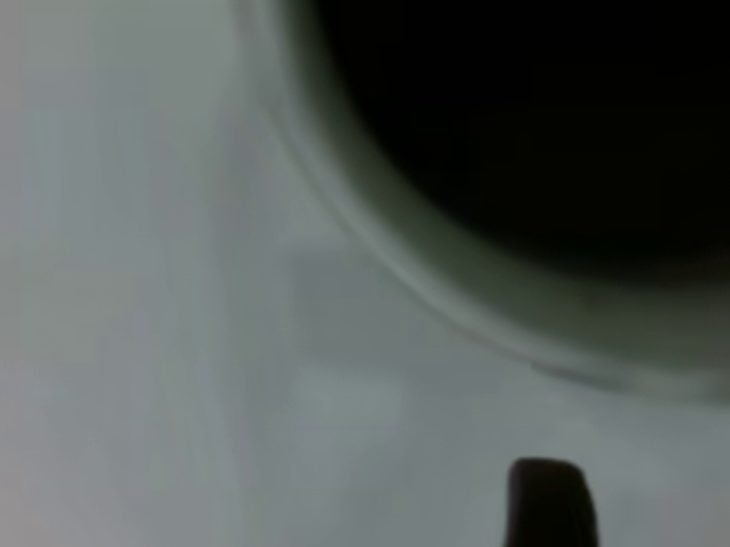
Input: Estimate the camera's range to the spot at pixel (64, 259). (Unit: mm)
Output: 213 millimetres
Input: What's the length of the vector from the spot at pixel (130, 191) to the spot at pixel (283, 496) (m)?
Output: 0.064 metres
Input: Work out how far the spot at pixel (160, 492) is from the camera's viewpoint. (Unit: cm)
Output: 22.8 centimetres
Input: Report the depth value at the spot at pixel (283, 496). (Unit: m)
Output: 0.228 metres
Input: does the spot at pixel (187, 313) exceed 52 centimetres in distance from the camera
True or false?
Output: false
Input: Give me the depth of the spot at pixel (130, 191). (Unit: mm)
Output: 209 millimetres
